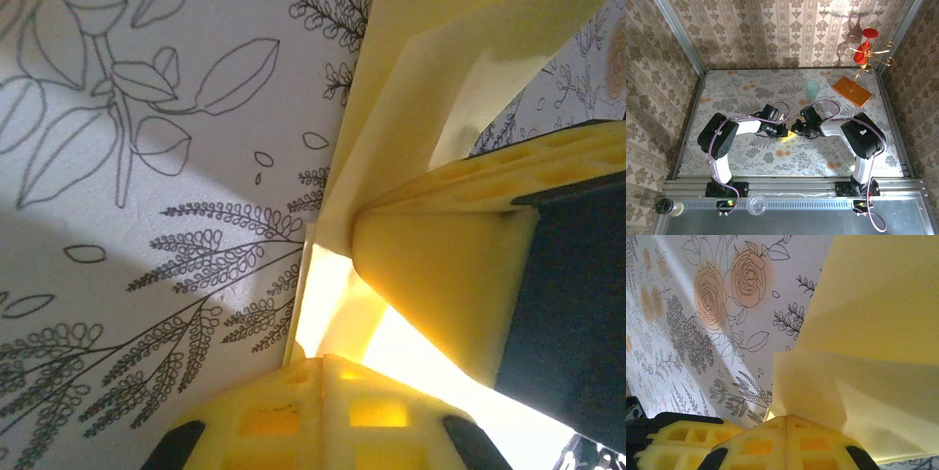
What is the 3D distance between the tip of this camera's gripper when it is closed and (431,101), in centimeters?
7.3

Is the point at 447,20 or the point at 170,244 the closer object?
the point at 170,244

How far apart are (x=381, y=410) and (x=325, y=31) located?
0.076 meters

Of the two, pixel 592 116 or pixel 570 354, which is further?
pixel 592 116

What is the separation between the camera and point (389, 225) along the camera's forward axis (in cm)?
7.9

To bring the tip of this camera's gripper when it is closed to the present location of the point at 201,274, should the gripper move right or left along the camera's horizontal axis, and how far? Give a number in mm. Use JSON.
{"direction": "left", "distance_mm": 23}

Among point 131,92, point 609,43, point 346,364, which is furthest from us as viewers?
point 609,43

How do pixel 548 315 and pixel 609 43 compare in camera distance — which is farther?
pixel 609 43

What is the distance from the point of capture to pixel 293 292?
8.6 cm

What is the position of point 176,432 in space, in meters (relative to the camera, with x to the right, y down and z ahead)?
(-0.023, 0.032, 0.061)

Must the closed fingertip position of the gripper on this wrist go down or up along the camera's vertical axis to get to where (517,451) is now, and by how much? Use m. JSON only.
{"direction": "down", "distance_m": 0.085}

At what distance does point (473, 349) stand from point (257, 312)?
4.3 centimetres

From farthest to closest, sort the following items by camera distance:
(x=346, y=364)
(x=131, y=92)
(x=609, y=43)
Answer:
1. (x=609, y=43)
2. (x=346, y=364)
3. (x=131, y=92)

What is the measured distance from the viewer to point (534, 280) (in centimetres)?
6.1

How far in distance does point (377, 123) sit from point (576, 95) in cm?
13.0

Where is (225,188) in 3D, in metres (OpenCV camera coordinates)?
(-0.017, -0.009, 0.071)

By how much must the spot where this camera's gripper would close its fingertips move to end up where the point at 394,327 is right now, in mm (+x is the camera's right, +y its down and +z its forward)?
(21, -7, 18)

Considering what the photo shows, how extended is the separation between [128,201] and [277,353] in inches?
1.82

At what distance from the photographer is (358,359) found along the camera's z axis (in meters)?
0.105

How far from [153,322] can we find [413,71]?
79 mm

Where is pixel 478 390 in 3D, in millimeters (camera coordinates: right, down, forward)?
(69, 66, 159)

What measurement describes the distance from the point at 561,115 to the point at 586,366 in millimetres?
133

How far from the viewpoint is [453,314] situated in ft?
0.232

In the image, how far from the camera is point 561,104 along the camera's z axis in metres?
0.156

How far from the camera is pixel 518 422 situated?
200mm

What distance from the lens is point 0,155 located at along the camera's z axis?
5.0 centimetres

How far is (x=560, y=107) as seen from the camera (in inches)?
6.16
